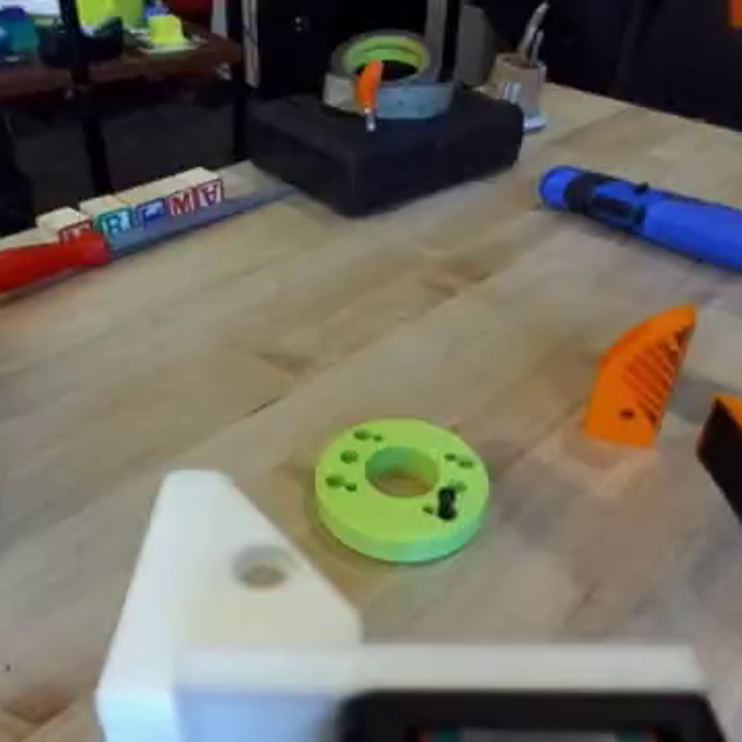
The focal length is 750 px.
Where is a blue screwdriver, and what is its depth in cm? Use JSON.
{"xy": [716, 233], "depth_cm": 59.5}
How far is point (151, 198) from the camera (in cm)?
62.4
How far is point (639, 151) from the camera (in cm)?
82.7
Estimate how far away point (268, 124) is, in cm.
70.2
